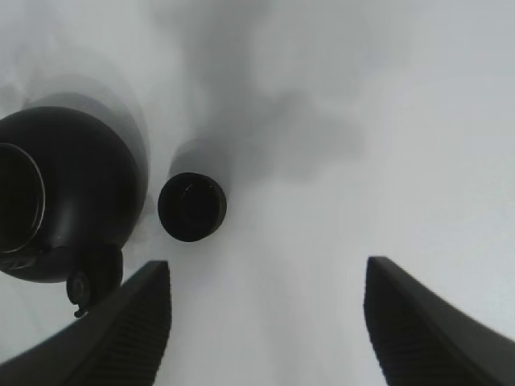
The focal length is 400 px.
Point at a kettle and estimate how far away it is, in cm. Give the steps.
Position in the image: (74, 186)
Edge pixels: (73, 109), (73, 302)
Size in pixels = 302 − 109 = 193 px
Real size ≈ 13.6 cm
Depth = focal length × real size / size in pixels = 400 × 13.6 / 193 = 28.2 cm
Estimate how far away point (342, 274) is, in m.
0.287
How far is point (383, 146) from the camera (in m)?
0.279
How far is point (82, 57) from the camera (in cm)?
35.3
